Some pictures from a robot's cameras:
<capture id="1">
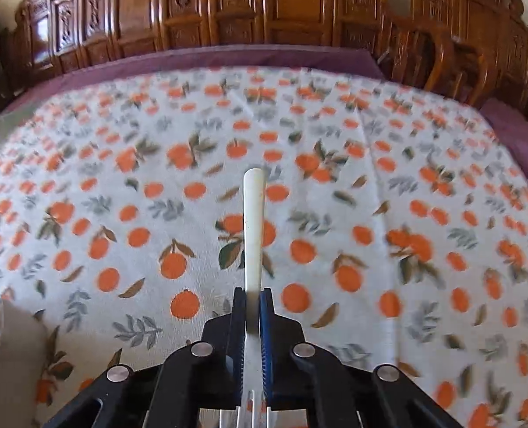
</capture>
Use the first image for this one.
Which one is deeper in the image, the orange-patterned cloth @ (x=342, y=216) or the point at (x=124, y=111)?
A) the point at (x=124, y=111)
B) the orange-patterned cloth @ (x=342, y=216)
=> A
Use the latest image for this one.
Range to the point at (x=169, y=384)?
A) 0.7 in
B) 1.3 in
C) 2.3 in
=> C
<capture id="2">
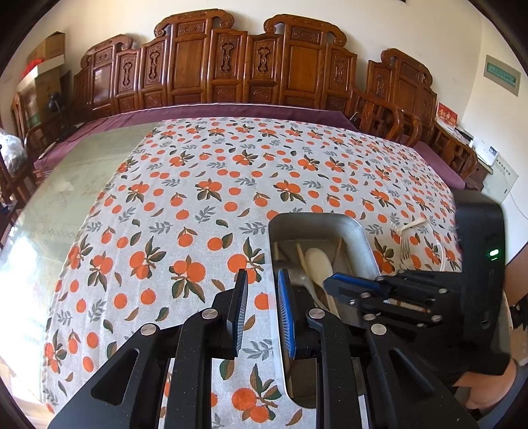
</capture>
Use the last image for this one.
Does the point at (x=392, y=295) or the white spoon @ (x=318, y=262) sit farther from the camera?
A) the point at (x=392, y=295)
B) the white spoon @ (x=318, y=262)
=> B
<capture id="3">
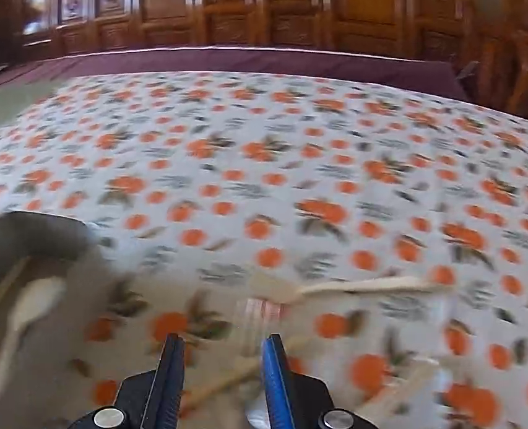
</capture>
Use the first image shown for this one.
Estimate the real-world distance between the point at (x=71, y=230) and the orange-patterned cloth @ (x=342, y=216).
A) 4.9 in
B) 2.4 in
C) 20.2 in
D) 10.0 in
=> D
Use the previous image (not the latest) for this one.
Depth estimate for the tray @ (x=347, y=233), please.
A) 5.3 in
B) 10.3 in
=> B
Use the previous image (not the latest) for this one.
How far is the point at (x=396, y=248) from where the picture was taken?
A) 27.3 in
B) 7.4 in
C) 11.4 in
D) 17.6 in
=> C
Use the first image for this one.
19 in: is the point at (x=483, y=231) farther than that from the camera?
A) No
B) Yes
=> A
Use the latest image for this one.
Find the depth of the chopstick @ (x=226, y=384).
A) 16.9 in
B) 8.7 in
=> B
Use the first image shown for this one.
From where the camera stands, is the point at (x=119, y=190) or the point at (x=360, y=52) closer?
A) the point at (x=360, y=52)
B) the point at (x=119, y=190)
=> B
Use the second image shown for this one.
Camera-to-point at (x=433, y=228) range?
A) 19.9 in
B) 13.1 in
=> B
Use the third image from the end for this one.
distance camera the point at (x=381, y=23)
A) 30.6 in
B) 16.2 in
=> A
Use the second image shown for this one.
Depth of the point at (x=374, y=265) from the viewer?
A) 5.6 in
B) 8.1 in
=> B
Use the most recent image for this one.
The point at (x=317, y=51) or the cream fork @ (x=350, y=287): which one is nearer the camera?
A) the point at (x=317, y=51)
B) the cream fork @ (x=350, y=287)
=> B
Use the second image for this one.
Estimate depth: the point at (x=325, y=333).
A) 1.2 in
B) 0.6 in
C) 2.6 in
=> C
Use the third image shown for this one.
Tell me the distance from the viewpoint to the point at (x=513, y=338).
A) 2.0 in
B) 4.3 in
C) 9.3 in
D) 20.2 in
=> C
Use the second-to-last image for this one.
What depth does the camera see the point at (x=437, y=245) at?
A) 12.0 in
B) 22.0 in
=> A
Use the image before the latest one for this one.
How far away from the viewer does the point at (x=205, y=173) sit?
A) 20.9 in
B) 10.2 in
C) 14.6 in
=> C
